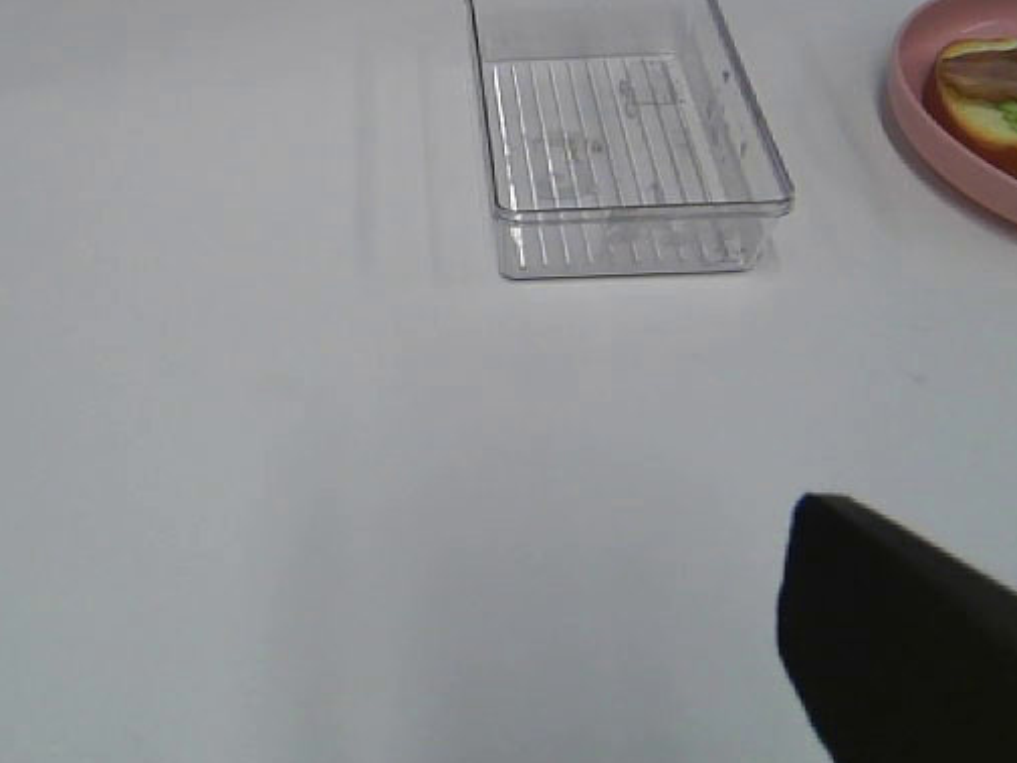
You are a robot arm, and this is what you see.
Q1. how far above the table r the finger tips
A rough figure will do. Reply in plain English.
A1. The drop is 246 mm.

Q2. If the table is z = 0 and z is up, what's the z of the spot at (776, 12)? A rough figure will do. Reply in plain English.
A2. Its height is 0 mm.

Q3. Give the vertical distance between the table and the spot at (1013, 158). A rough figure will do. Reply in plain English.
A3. It's 20 mm up.

